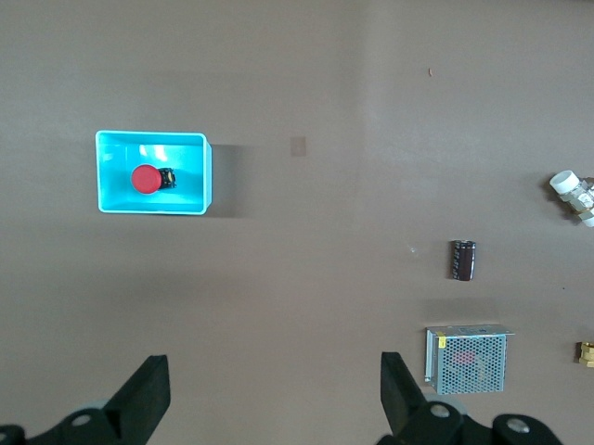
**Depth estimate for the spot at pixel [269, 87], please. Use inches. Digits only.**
21.1

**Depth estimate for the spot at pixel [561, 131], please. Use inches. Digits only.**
22.1

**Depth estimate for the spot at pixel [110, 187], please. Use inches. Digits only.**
19.7

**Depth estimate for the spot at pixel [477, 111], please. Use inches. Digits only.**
21.7

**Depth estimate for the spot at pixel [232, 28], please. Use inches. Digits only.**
20.5

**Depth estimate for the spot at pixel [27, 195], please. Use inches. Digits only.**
21.2

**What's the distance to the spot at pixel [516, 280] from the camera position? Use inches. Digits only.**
23.2

